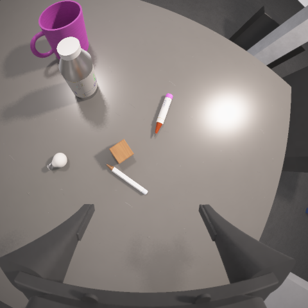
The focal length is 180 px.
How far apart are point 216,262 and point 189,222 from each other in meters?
0.150

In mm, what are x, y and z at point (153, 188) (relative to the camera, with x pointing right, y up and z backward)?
(0, -67, -346)

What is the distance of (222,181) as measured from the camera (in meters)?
0.378

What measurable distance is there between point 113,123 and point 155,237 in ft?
0.813

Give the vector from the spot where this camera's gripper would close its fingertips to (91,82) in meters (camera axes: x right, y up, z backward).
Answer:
(-0.098, 0.155, -0.158)

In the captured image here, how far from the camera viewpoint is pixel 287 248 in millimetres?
1513

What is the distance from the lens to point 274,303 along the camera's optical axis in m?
0.777

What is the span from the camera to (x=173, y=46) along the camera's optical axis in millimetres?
363

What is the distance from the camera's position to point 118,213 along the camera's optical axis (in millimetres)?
331

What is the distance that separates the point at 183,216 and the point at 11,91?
0.465 metres

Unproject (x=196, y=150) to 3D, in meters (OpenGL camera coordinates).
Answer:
(0.089, 0.007, -0.367)

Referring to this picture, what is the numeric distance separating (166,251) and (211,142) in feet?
0.838

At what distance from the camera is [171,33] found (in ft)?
1.193

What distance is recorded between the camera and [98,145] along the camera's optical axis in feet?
1.072

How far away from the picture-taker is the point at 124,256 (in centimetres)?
33.1

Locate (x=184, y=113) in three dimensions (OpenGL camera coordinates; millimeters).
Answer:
(64, 85, -363)

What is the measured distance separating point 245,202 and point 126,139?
320mm

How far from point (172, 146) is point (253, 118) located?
0.765 feet

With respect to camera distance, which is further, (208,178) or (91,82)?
(208,178)

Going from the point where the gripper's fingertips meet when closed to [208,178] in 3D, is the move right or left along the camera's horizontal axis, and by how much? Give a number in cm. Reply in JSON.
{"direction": "right", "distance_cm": 12.3}

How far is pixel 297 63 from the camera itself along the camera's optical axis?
1.630m
